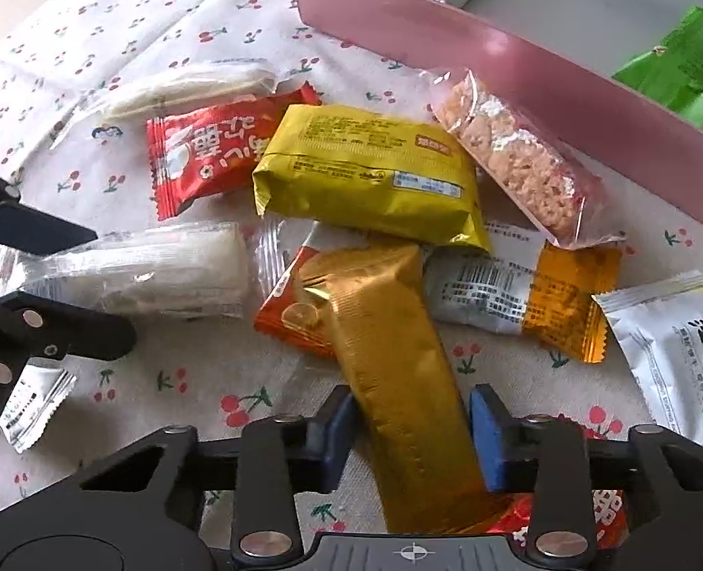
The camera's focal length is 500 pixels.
[request] Verify: the gold packet located at [394, 350] has smaller depth from the camera than the surface at [475, 349].
1) No 2) Yes
[reply] 2)
[request] From the camera, how far is the surface at [446, 106]?
1) 0.183 m 2) 0.085 m
[reply] 1)
[request] Give me the depth of the surface at [244, 25].
1) 0.100 m 2) 0.161 m 3) 0.260 m
[reply] 3)
